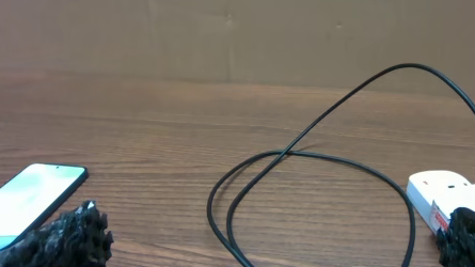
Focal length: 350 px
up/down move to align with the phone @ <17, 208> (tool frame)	Down 17.2 centimeters
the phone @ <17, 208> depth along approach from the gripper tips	19.0 centimeters
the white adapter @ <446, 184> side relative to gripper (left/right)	Right
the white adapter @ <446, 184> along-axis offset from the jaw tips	21.4 centimeters
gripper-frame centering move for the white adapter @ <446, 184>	Right 16.9 centimeters, down 15.7 centimeters
